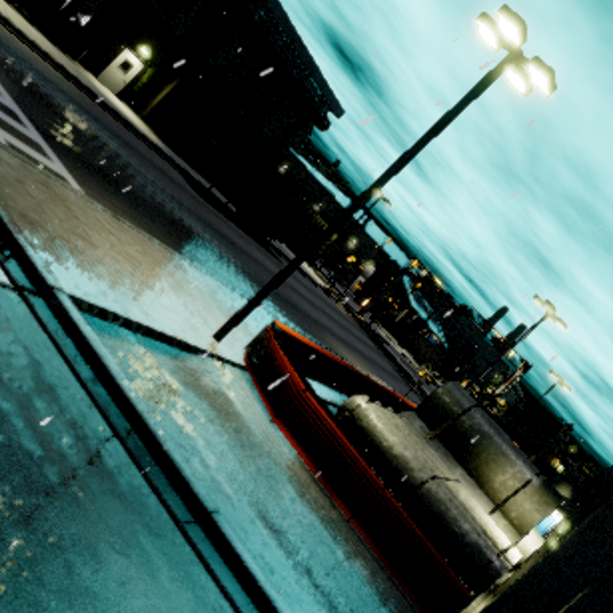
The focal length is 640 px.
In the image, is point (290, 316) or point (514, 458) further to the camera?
point (290, 316)

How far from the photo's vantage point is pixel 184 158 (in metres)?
45.9

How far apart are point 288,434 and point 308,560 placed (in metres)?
3.96

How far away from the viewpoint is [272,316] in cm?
2543

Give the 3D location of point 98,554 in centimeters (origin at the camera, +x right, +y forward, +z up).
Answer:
(-215, 692, -267)

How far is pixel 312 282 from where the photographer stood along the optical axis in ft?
185

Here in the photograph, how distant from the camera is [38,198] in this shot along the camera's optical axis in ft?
46.9

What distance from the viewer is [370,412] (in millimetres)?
15383

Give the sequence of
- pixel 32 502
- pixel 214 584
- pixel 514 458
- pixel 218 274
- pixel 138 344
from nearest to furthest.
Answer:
pixel 32 502 < pixel 214 584 < pixel 138 344 < pixel 514 458 < pixel 218 274

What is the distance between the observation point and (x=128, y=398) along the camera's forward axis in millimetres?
9852

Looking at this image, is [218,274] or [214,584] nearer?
[214,584]

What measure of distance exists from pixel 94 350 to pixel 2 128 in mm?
9415

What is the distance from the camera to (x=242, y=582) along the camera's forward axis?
8297 millimetres

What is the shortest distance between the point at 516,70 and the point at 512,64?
22cm

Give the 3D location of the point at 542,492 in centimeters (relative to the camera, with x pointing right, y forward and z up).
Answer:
(752, 1887, -595)

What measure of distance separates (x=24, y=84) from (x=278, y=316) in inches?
435

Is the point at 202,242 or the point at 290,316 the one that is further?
the point at 290,316

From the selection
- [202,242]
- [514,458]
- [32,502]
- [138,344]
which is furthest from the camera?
[202,242]

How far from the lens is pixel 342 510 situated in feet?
44.3

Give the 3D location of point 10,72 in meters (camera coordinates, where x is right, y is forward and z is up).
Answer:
(-9.01, 23.61, 7.07)

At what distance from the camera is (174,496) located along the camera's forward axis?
352 inches

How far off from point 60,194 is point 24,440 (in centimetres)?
920

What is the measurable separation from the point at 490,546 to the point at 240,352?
803 cm
